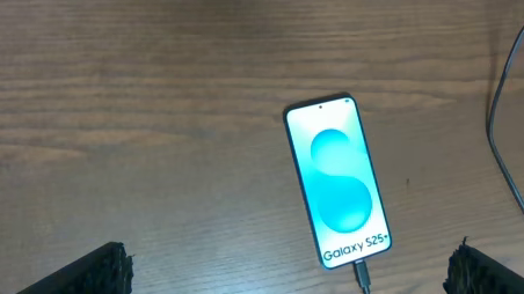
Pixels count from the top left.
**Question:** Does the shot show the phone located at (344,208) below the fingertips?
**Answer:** no

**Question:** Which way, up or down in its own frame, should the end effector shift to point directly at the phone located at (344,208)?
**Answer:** down

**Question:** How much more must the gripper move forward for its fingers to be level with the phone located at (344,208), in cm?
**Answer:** about 22.4 centimetres

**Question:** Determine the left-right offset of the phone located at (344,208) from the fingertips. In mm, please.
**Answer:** 51 millimetres to the right

